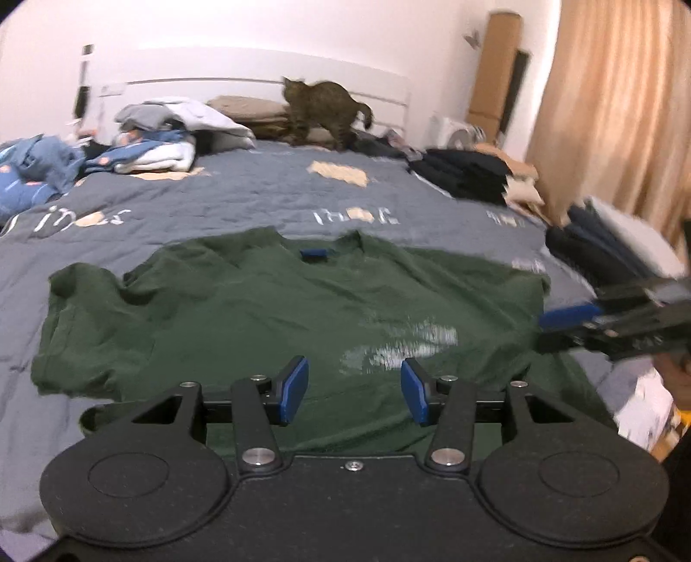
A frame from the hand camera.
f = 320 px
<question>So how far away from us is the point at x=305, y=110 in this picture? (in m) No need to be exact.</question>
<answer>Roughly 1.3 m.</answer>
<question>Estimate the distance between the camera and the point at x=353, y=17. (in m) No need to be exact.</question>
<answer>Roughly 1.5 m.</answer>
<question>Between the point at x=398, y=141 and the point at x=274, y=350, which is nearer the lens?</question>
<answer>The point at x=274, y=350.</answer>
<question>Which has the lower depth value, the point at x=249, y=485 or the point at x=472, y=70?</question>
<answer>The point at x=249, y=485.</answer>
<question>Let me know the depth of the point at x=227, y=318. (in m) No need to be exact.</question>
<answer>Roughly 0.3 m.</answer>
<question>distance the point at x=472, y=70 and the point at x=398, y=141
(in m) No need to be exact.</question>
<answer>Roughly 1.0 m.</answer>
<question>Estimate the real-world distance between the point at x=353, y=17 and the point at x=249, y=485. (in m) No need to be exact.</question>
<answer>Roughly 2.2 m.</answer>
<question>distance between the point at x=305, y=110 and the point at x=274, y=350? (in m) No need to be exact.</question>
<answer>Roughly 1.4 m.</answer>
